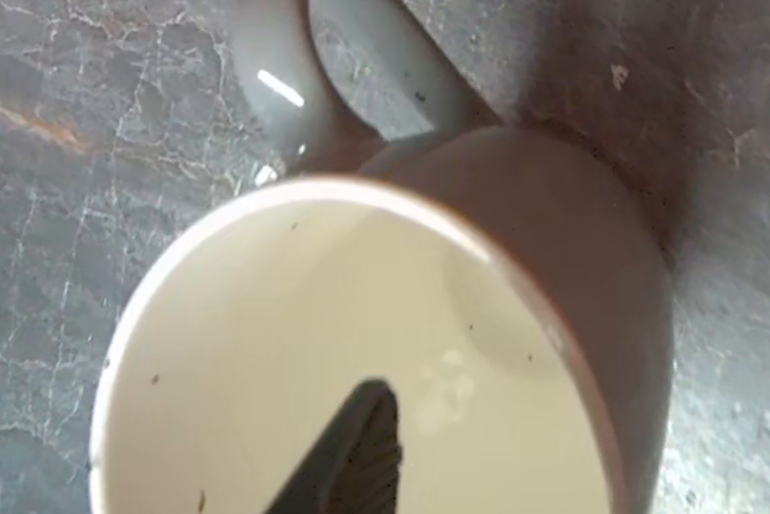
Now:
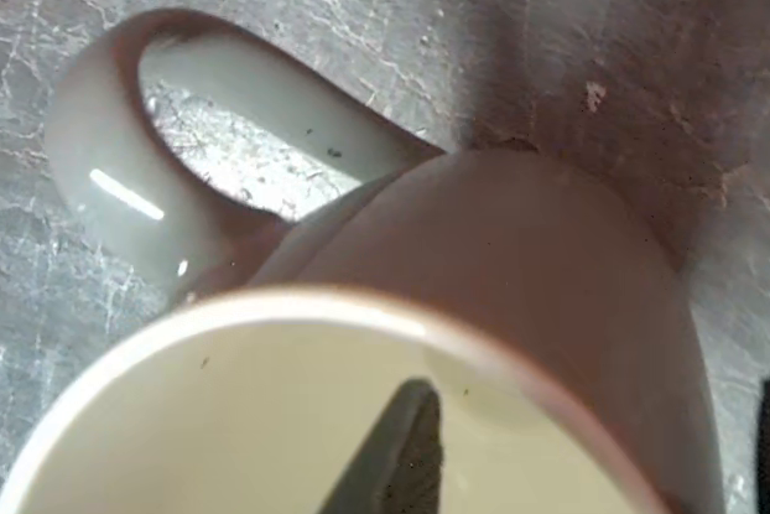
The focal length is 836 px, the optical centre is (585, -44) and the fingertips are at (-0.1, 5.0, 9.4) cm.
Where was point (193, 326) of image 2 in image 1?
[290, 195]
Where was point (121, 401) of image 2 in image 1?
[224, 258]
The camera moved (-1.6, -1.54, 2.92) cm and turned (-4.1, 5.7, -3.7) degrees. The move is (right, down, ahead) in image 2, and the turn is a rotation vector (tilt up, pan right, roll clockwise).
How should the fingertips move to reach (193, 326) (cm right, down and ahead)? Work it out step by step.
Match in image 1: (290, 195)
Lens distortion: small
With the camera's turn undone = (290, 195) rotated by (4.1, -5.7, 3.7) degrees = (185, 117)
Disparity in y = 117 - 326 = -209 px
Pixels from centre = 117 - (-44) = 161 px
Depth = (focal length · move down - pixels from centre · move ahead) / disparity = (836 · (-1.54) - 161 · 2.92) / (-209) = (-1287.44 - 470.12) / (-209) = -1757.56 / (-209) = 8.4 cm
Right of the camera ≈ -3.9 cm
Down from the camera ≈ 3.5 cm
From the fingertips = (right, down, depth) - fingertips = (-3.9, 3.5, 8.4) - (-0.1, 5.0, 9.4) = (-3.8, -1.5, -1.0) cm
Would closing now pinch that exact spot? no
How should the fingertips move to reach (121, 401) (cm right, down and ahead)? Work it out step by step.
Match in image 1: (224, 258)
Lens distortion: small
With the camera's turn undone = (224, 258) rotated by (4.1, -5.7, 3.7) degrees = (112, 178)
Disparity in y = 178 - 401 = -223 px
Pixels from centre = 178 - (-44) = 222 px
Depth = (focal length · move down - pixels from centre · move ahead) / disparity = (836 · (-1.54) - 222 · 2.92) / (-223) = (-1287.44 - 648.24) / (-223) = -1935.68 / (-223) = 8.7 cm
Right of the camera ≈ -4.8 cm
Down from the camera ≈ 4.3 cm
From the fingertips = (right, down, depth) - fingertips = (-4.8, 4.3, 8.7) - (-0.1, 5.0, 9.4) = (-4.7, -0.7, -0.7) cm
Would closing now pinch that exact spot? maybe
